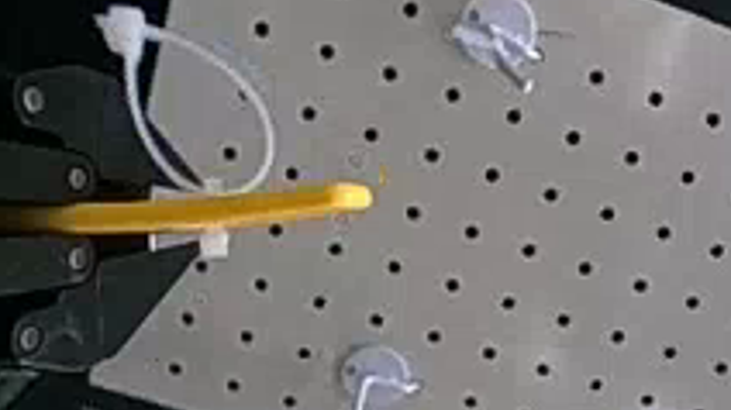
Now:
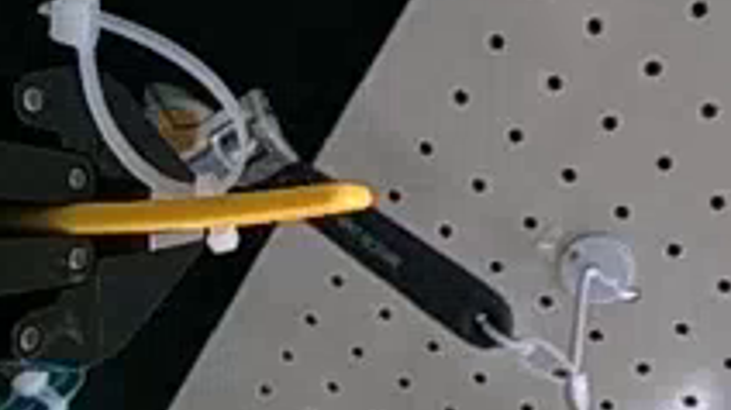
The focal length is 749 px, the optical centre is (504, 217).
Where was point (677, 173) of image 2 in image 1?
[408, 272]
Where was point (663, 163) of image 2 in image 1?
[393, 267]
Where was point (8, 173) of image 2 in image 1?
on the gripper
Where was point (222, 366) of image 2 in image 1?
out of view
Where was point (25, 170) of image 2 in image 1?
on the gripper
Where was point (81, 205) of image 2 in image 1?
on the gripper
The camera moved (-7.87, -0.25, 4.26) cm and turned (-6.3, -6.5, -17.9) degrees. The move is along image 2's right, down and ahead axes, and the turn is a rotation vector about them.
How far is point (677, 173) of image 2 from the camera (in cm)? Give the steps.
Same point in image 1: (408, 272)
Lens distortion: small
Without the rotation = (408, 272) rotated by (6.3, 6.5, 17.9) degrees = (493, 172)
Disparity in x = 493 - 677 = -184 px
Pixels from centre = 493 - 504 = -11 px
Depth = (focal length * move right - pixels from centre * move ahead) / disparity = (749 * (-7.87) - (-11) * 4.26) / (-184) = (-5894.63 - (-46.86)) / (-184) = -5847.77 / (-184) = 31.8 cm
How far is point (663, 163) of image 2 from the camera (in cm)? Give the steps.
Same point in image 1: (393, 267)
Lens distortion: small
Without the rotation = (393, 267) rotated by (6.3, 6.5, 17.9) degrees = (480, 163)
Disparity in x = 480 - 663 = -183 px
Pixels from centre = 480 - 504 = -24 px
Depth = (focal length * move right - pixels from centre * move ahead) / disparity = (749 * (-7.87) - (-24) * 4.26) / (-183) = (-5894.63 - (-102.24)) / (-183) = -5792.39 / (-183) = 31.7 cm
